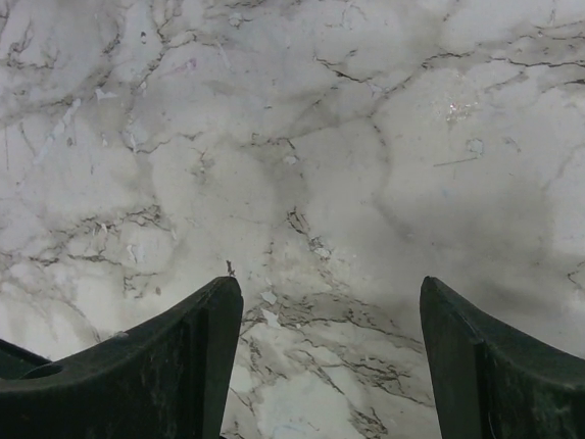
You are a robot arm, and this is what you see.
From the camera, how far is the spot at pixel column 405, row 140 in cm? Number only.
18.0
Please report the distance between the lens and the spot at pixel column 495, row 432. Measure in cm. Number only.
7.0
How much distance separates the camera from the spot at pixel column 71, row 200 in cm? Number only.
29.0
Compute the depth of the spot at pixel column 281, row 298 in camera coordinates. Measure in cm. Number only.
21.6
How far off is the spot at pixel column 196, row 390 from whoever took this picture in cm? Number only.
10.7
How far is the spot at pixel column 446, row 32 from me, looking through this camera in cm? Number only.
16.9
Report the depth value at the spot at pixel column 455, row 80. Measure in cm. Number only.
16.8
